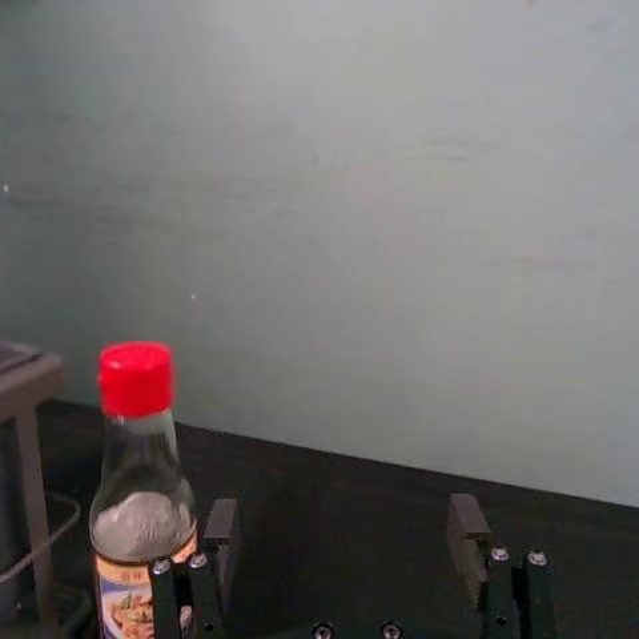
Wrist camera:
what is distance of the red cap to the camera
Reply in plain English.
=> 20.4 cm or so.
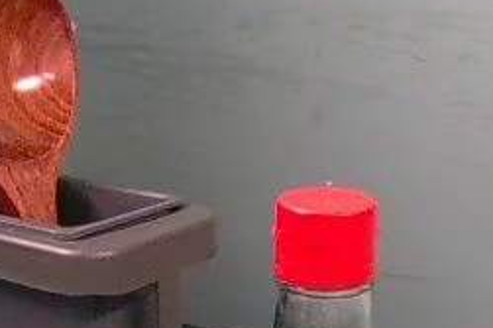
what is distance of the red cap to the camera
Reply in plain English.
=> 20.6 cm or so.
